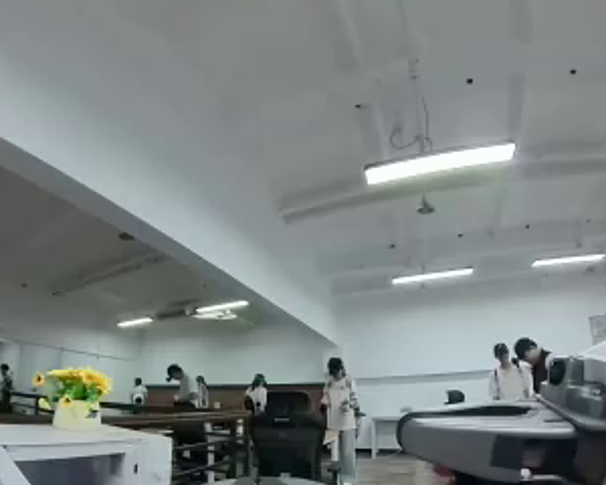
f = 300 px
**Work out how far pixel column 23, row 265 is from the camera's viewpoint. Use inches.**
147.3 inches

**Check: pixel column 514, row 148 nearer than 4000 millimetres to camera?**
Yes

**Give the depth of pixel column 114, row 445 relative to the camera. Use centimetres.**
48.2 centimetres

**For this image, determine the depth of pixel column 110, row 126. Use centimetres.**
166.2 centimetres

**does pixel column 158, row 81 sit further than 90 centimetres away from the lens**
Yes

